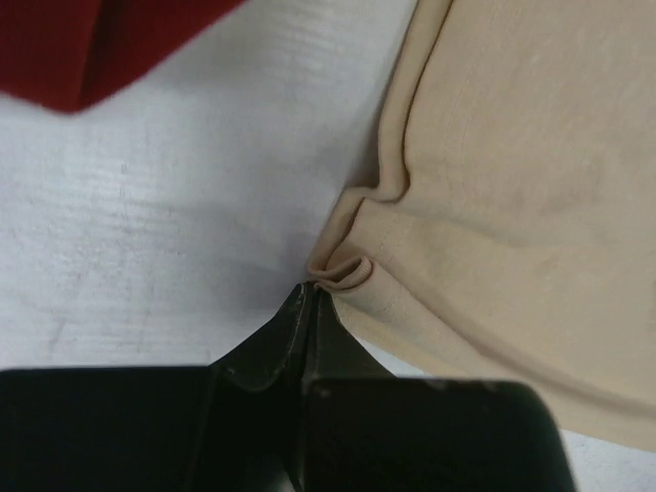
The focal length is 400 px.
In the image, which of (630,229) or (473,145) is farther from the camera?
(630,229)

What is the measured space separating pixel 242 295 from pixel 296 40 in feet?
0.283

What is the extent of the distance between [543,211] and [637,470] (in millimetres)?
249

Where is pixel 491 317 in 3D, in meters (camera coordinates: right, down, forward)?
(0.076, 0.030, 0.183)

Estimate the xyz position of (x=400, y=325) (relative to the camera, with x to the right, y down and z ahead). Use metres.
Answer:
(0.031, 0.031, 0.166)

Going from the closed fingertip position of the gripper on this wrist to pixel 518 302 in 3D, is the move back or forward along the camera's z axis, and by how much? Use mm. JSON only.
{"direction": "forward", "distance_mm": 35}

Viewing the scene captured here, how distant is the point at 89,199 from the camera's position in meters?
0.121

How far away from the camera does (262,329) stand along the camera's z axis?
100 mm

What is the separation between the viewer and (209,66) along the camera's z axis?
0.112m

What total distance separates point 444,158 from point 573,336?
0.130 metres

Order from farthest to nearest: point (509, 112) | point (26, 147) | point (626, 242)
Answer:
point (626, 242)
point (509, 112)
point (26, 147)

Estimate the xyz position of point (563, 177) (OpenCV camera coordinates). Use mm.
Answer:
(93, -28, 157)

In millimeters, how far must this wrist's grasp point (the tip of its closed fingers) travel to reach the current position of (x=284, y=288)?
11

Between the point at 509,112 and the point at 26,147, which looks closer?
the point at 26,147

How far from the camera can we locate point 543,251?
0.173m

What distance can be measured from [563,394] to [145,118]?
24.2 cm

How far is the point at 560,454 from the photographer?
3.0 cm

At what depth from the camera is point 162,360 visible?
0.154 meters

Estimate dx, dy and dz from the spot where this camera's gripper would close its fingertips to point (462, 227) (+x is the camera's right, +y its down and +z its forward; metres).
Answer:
(0.058, -0.026, 0.007)

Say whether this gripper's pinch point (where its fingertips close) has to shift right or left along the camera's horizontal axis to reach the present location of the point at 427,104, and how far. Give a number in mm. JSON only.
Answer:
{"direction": "right", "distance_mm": 38}

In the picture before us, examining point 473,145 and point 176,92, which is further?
point 473,145

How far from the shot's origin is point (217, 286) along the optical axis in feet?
0.473

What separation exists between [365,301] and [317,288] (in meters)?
0.023

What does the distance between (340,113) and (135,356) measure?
0.115 meters

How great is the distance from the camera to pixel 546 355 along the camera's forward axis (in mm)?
205

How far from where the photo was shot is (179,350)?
0.502 feet

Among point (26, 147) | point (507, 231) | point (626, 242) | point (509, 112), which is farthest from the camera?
point (626, 242)
